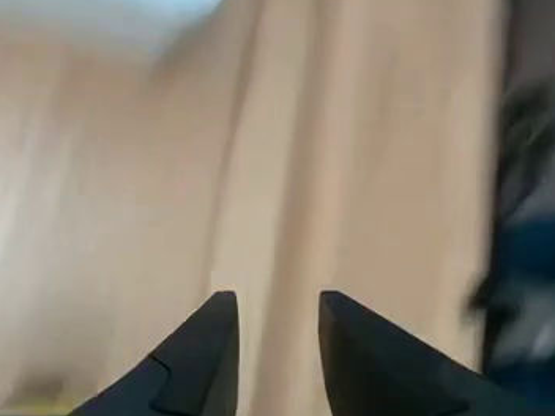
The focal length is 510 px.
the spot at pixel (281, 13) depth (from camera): 14.9 in
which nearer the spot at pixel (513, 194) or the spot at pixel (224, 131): the spot at pixel (224, 131)
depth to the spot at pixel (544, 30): 18.5 in
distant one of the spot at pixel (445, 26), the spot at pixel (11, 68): the spot at pixel (445, 26)
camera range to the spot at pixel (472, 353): 15.9 in
